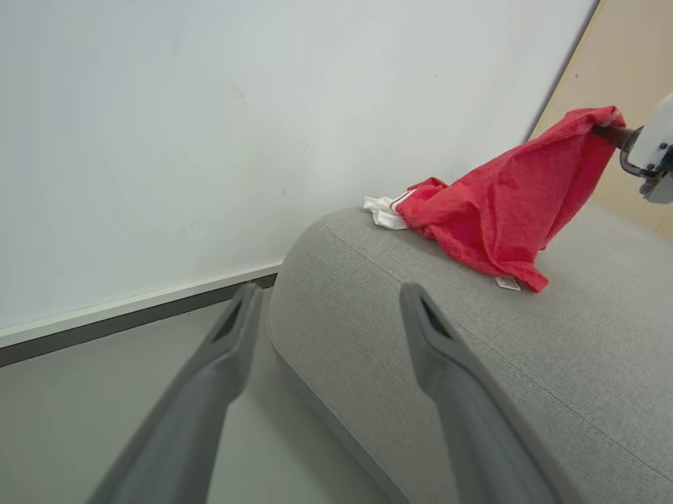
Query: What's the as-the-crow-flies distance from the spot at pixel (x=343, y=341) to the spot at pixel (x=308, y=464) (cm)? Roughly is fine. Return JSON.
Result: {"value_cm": 23}
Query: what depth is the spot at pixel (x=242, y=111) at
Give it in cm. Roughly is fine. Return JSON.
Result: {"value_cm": 57}
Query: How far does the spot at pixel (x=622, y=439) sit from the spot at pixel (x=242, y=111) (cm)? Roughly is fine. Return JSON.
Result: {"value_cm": 64}
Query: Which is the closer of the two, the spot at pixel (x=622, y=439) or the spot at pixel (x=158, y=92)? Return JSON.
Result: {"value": "spot at pixel (x=622, y=439)"}
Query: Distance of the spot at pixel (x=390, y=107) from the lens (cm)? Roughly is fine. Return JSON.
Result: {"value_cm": 83}
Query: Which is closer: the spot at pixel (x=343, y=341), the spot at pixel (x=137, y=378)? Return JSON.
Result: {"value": "spot at pixel (x=343, y=341)"}
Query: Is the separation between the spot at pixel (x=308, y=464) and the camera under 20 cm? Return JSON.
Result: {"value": false}
